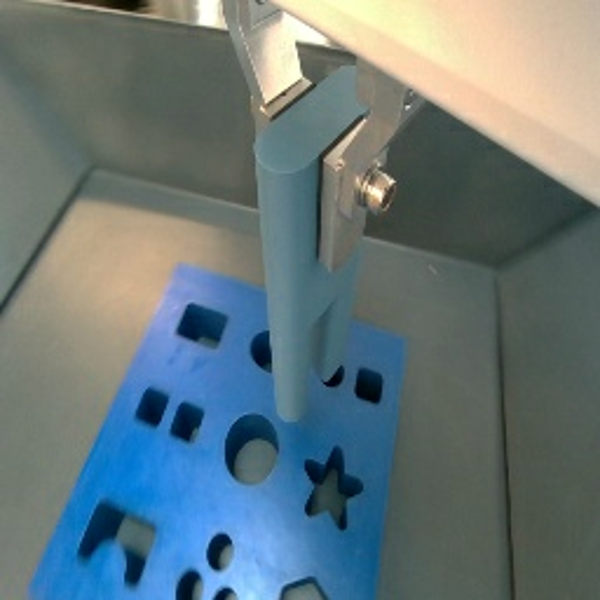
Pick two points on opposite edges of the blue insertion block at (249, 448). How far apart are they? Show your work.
True size ≈ 23.0 cm
Endpoints: (102, 431), (390, 466)
Apparent size = √((390 - 102)² + (466 - 431)²) = 290 px
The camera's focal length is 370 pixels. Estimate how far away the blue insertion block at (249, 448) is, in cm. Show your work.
Depth = focal length · true size / apparent size = 370 · 23.0 / 290 = 29.3 cm
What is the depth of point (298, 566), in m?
0.253
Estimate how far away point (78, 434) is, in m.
0.344
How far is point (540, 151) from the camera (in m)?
0.063
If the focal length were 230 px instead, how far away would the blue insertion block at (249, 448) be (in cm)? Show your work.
Depth = focal length · true size / apparent size = 230 · 23.0 / 290 = 18.2 cm
